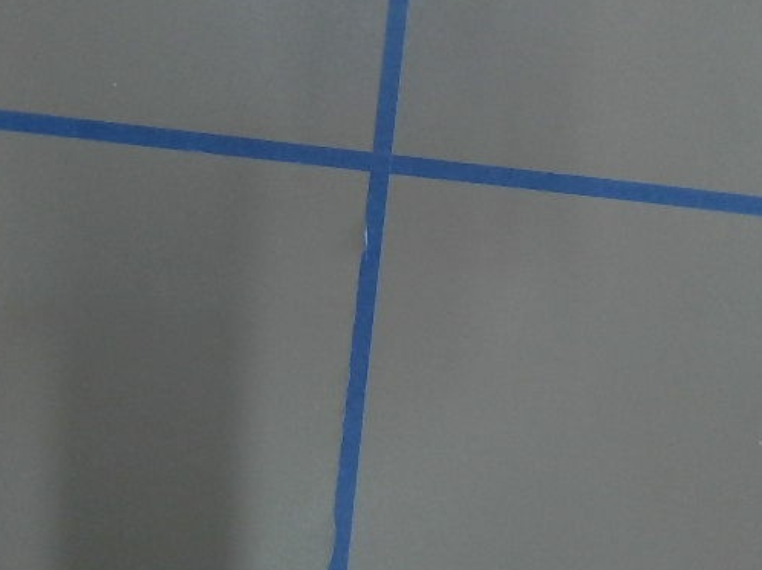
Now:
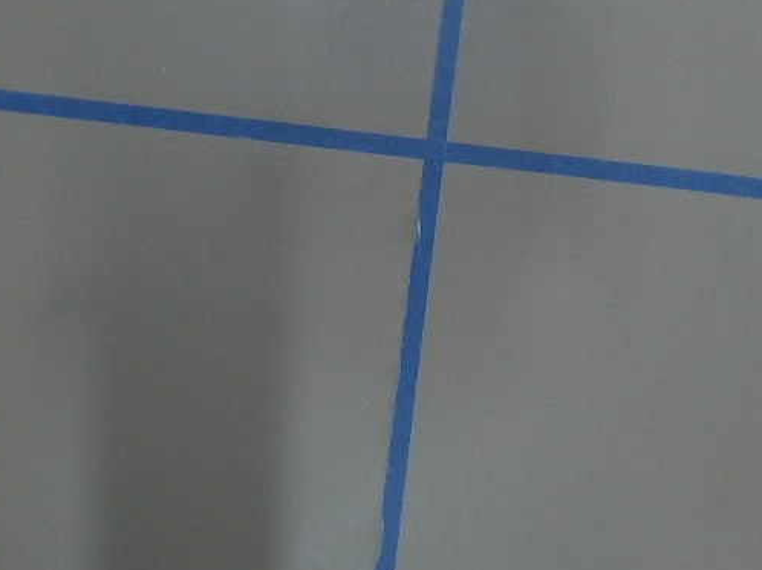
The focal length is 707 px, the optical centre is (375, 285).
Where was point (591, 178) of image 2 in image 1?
[530, 188]
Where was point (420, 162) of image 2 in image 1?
[366, 174]
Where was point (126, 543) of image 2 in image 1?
[80, 551]
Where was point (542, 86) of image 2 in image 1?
[482, 101]
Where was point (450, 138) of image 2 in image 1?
[395, 151]
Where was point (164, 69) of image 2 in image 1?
[115, 85]
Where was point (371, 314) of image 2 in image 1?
[320, 321]
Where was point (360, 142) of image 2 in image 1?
[308, 155]
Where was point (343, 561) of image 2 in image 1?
[296, 564]
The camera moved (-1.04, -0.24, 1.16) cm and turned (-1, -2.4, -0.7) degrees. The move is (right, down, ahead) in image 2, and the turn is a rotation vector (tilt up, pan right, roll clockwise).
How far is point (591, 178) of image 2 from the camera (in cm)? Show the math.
Same point in image 1: (530, 188)
Lens distortion: small
With the camera's turn undone = (530, 188) rotated by (1, 2.4, 0.7) degrees = (563, 176)
Parallax in x = 563 - 591 = -28 px
Pixels from centre = 563 - 375 = 188 px
Depth = (focal length × move right - pixels from centre × move ahead) / parallax = (707 × (-1.04) - 188 × 1.16) / (-28) = (-735.28 - 218.08) / (-28) = -953.36 / (-28) = 34.0 cm
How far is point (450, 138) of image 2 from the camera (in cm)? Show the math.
Same point in image 1: (395, 151)
Lens distortion: small
With the camera's turn undone = (395, 151) rotated by (1, 2.4, 0.7) degrees = (427, 138)
Parallax in x = 427 - 450 = -23 px
Pixels from centre = 427 - 375 = 52 px
Depth = (focal length × move right - pixels from centre × move ahead) / parallax = (707 × (-1.04) - 52 × 1.16) / (-23) = (-735.28 - 60.32) / (-23) = -795.6 / (-23) = 34.6 cm
